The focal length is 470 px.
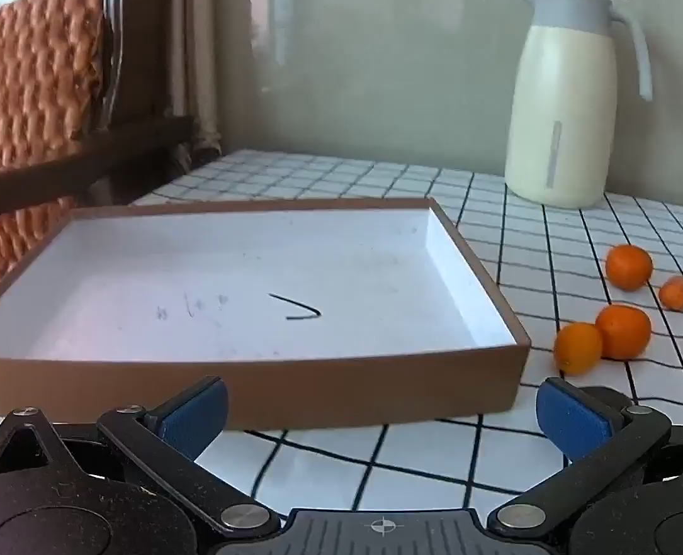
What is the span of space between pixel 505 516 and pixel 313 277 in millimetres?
311

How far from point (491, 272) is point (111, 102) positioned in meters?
0.570

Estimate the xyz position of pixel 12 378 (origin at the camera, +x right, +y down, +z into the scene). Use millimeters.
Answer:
(-177, 54, 202)

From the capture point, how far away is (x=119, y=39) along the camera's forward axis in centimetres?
57.4

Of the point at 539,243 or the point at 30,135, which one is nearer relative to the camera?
the point at 539,243

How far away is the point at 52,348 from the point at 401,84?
57.2cm

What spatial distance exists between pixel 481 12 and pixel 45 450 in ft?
2.229

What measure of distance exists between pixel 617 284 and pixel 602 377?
12.6 centimetres

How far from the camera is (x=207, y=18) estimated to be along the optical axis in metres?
0.665

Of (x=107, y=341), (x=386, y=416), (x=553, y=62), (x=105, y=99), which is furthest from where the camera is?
(x=105, y=99)

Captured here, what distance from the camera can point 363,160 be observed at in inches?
26.47

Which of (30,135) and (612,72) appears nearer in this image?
(612,72)

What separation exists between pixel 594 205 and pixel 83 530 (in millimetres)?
601

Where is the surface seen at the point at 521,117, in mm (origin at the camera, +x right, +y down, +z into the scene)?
(209, -188, 503)

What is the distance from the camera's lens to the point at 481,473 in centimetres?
20.1

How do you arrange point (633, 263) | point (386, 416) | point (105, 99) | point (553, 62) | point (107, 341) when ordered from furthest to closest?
point (105, 99) > point (553, 62) > point (633, 263) > point (107, 341) > point (386, 416)

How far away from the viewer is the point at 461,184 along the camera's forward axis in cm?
58.1

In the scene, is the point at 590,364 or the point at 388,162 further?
the point at 388,162

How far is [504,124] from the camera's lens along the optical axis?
61.8cm

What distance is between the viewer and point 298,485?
20.1 centimetres

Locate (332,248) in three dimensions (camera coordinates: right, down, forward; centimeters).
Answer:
(-0.8, -2.5, 40.3)

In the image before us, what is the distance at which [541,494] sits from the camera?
63 millimetres

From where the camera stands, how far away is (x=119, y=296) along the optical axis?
33.8 cm
